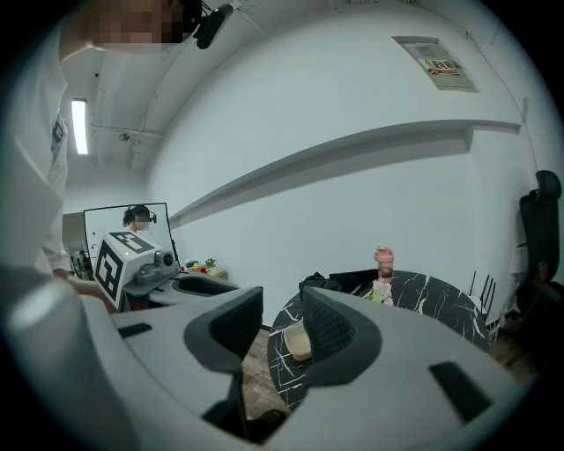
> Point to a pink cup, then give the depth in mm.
[382, 262], 534 mm
